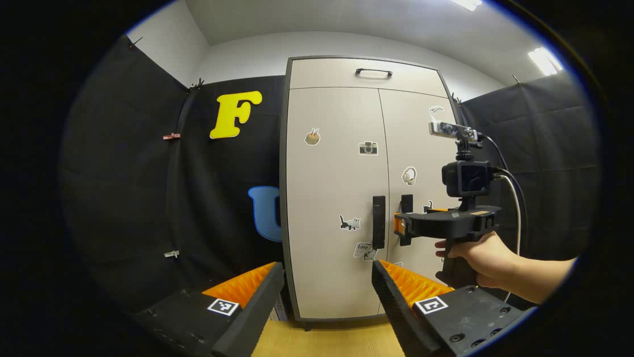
The camera sees the spot at pixel (309, 129) at a depth of 18 inches.
The distance of the spot at pixel (262, 98) from the spot at pixel (234, 143) is about 13 inches.
The camera's distance to the spot at pixel (262, 98) is greater than its distance to the spot at pixel (251, 291) by 32 inches.
Of the spot at pixel (220, 93) and the spot at pixel (369, 121), the one with the larger depth is the spot at pixel (220, 93).
